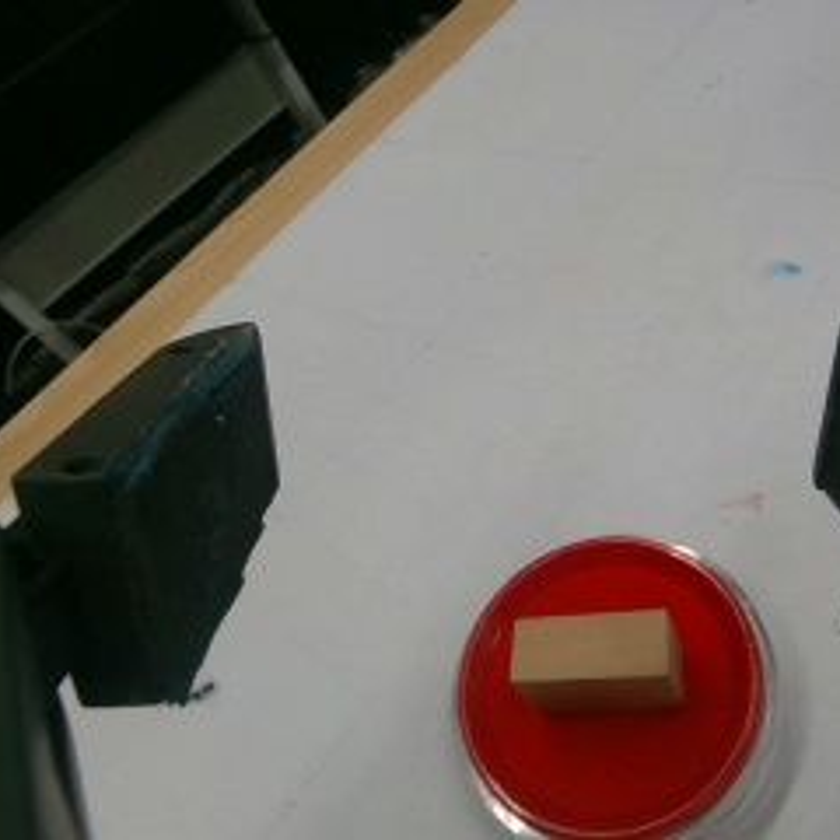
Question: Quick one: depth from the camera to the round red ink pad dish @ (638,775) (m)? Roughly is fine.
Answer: 0.17m

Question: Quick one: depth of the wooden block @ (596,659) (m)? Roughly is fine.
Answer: 0.16m

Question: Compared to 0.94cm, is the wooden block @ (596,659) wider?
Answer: yes

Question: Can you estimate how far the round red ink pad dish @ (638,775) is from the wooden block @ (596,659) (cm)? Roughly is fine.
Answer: 3cm

